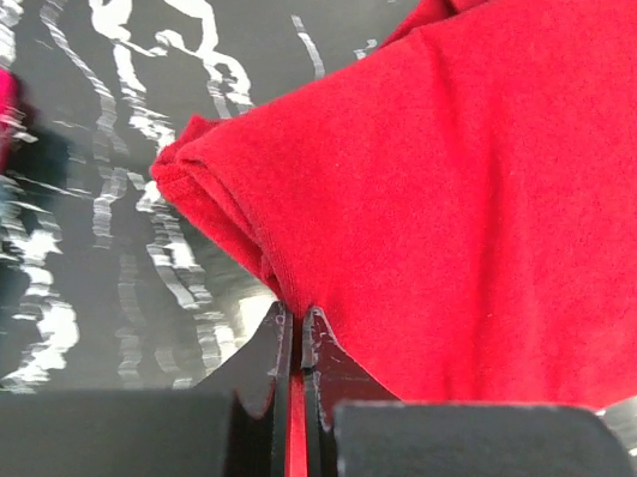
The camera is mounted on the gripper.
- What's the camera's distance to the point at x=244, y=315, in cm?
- approx. 27.3 cm
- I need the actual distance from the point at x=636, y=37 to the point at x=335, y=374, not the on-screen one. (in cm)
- approx. 22.3 cm
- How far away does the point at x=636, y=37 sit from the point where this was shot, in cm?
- approx. 21.6 cm
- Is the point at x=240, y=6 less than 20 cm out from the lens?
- nope
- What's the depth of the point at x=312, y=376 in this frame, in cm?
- approx. 8.8 cm
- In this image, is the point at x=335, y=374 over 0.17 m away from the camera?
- nope
